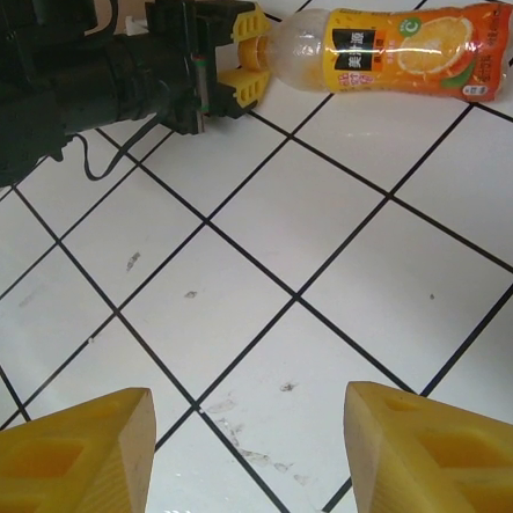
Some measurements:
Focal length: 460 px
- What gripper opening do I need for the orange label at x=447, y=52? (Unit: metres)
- About 0.055 metres.
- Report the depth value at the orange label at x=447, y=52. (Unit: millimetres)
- About 305 millimetres.
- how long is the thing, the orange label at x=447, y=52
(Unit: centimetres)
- About 12.0 centimetres.
